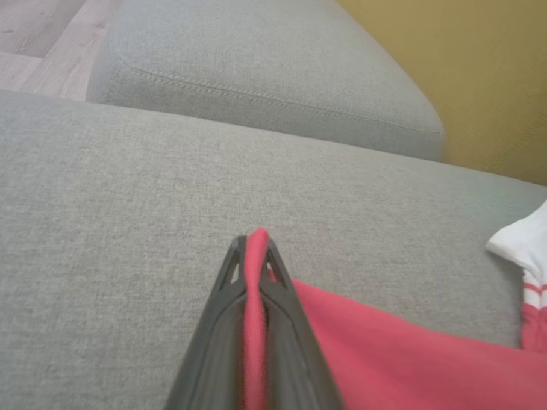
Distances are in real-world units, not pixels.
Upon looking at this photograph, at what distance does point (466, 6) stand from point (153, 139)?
65.5cm

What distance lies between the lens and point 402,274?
6.85 inches

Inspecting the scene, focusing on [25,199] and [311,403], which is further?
[25,199]

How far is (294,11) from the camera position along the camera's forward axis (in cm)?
55.1

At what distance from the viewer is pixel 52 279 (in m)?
0.11

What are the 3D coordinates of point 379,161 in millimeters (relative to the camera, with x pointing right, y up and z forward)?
(97, 40, 279)

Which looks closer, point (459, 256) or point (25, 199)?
point (25, 199)

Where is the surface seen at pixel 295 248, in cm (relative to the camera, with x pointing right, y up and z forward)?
(1.2, -2.4, 16.3)

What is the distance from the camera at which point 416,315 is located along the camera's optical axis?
15.6cm

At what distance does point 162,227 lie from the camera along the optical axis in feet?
0.48

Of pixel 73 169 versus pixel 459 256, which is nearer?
pixel 73 169

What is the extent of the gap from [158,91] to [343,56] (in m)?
0.31

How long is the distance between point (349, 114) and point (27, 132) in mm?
374

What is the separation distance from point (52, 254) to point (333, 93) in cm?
39.5

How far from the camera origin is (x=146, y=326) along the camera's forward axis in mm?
111

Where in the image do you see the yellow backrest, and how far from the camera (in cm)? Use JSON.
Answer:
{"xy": [499, 68], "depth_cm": 50.1}

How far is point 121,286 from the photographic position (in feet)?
0.39

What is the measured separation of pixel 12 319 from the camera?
0.318 feet
